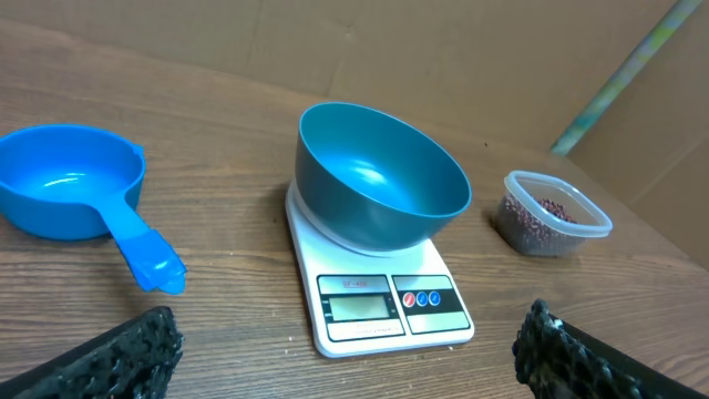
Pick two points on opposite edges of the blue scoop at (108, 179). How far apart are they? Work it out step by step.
Actual size ~ 8.3 cm
Edge pixels: (80, 238), (128, 141)
Size in the image = sqrt((128 - 80)**2 + (238 - 141)**2) = 108 px
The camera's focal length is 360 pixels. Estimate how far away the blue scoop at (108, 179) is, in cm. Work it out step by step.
Depth = focal length * actual size / size in the image = 360 * 8.3 / 108 = 27.7 cm
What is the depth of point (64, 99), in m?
0.369
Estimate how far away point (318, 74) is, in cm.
62.5
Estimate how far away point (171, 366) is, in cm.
9.4
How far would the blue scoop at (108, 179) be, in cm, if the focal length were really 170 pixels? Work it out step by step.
Depth = focal length * actual size / size in the image = 170 * 8.3 / 108 = 13.1 cm
